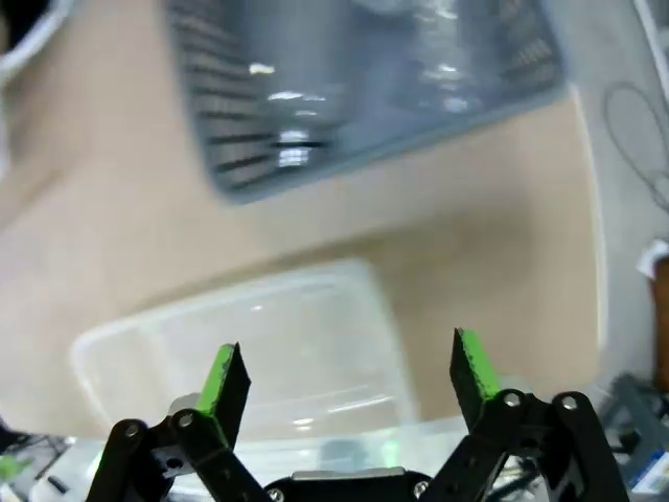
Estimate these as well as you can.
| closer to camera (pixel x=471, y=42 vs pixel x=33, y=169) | Pixel x=471, y=42 |
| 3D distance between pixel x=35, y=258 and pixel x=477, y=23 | 59.7 cm |
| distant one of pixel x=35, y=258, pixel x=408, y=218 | Pixel x=35, y=258 |
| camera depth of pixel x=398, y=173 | 30.8 cm |
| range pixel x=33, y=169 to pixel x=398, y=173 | 45.7 cm |
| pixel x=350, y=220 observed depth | 32.7 cm |
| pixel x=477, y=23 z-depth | 25.7 cm |
